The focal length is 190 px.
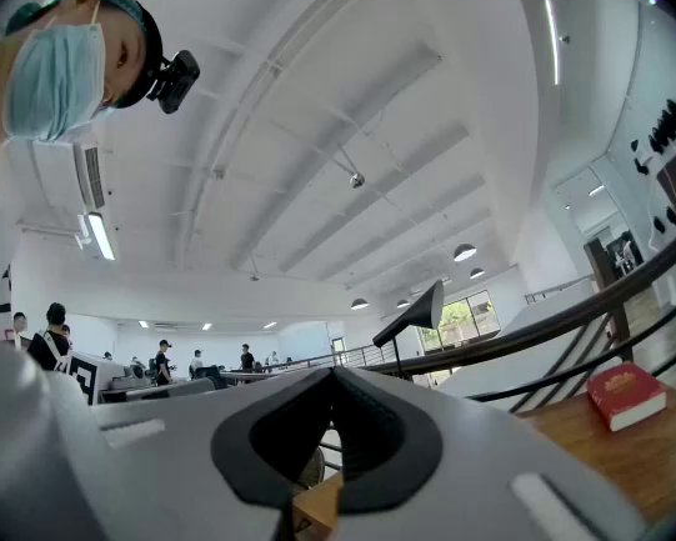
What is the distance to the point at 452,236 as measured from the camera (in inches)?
203.52

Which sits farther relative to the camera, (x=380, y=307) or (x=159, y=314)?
(x=380, y=307)

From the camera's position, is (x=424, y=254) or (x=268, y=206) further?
(x=424, y=254)

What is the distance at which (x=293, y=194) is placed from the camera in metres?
3.01

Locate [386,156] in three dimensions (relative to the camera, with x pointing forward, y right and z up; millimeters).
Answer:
(2927, 839, 1954)

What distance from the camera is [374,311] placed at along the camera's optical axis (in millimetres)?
7417

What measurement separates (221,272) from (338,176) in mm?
4010

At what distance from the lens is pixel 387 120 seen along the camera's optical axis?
7.456 ft

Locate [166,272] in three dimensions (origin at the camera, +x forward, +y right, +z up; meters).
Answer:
(3.779, -4.327, -0.034)

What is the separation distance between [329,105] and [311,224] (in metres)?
2.55

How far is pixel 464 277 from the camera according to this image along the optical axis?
21.342 feet

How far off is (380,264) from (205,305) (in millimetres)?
5546

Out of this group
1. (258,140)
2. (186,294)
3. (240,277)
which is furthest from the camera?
(240,277)

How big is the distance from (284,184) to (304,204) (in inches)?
25.27

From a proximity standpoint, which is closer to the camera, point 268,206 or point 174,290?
point 268,206

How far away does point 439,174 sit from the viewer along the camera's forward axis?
336.8 centimetres

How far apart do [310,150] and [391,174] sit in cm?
166.1

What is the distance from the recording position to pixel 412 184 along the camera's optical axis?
11.604 ft

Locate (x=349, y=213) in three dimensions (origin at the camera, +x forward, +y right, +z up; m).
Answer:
(4.010, 0.246, 1.252)

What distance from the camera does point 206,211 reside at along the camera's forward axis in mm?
2731

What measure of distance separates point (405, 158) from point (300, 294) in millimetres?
4821

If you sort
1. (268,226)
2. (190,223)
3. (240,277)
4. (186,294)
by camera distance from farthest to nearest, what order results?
(240,277) → (186,294) → (268,226) → (190,223)

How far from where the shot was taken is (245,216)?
10.952 ft
